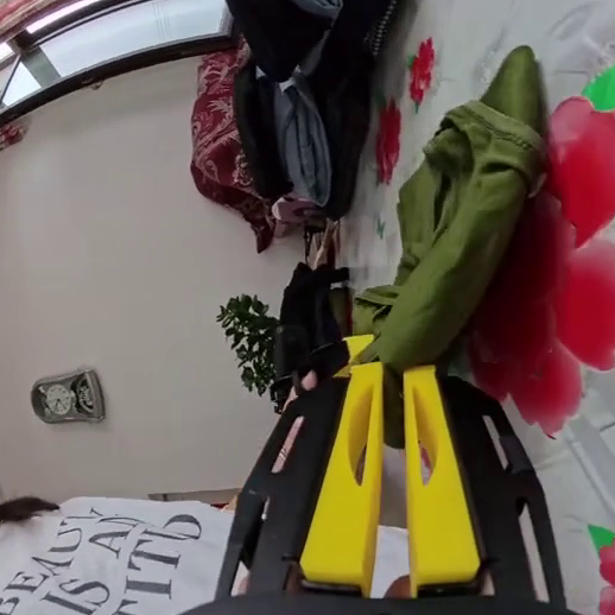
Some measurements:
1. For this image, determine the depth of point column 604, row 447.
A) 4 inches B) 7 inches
A)
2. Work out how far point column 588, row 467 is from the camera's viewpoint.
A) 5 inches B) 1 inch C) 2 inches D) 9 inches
A)
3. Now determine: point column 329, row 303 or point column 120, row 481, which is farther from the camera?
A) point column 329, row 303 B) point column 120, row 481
B)
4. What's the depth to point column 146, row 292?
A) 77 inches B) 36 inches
A)
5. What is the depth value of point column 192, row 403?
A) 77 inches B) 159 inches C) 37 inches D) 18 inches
A)
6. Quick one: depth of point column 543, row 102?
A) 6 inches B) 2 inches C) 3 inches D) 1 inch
A)
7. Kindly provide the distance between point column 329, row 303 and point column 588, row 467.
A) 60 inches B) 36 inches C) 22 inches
B)
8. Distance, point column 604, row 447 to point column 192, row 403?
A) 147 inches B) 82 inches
B)
